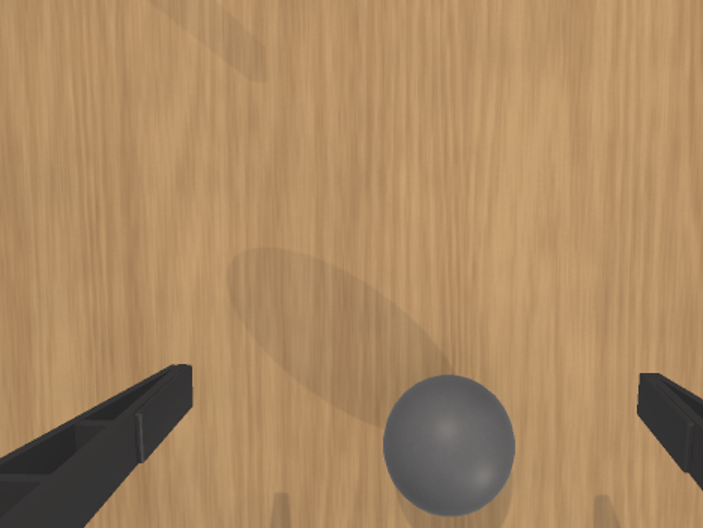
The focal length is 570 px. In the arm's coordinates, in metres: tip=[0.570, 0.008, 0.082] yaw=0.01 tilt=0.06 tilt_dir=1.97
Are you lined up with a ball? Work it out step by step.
Ball: pixel (448, 446)
Spot straight below the gripper: (421, 319)
Offset right in the image ≈ 0.009 m
Offset up in the image ≈ -0.026 m
Image right, in the arm's axes = (cos(yaw), sin(yaw)) = (cos(0.01), sin(0.01)) = (1.000, 0.010)
Image up, in the arm's axes = (-sin(yaw), cos(yaw)) = (-0.010, 1.000)
Move = offset right × image right + offset up × image up = 0.009 × (1.000, 0.010) + (-0.026) × (-0.010, 1.000) = (0.009, -0.026) m
New position = tip + move = (0.570, 0.008) + (0.009, -0.026) = (0.579, -0.018) m
Length of the move = √(0.009² + (-0.026)²) = 0.028 m
Lined up (within 0.02 m)? 0.028 ≥ 0.02, so no
